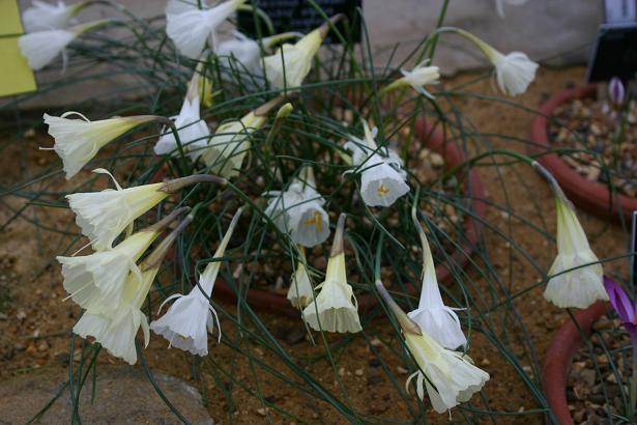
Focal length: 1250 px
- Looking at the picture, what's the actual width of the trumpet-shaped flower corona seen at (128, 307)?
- ~3.3 centimetres.
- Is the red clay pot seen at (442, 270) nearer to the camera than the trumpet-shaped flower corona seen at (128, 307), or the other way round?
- The trumpet-shaped flower corona.
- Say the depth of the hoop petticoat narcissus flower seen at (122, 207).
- ~69.5 centimetres.
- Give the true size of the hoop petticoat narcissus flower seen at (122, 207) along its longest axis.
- ~8.4 centimetres.
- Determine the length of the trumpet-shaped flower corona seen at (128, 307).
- ~8.6 centimetres.
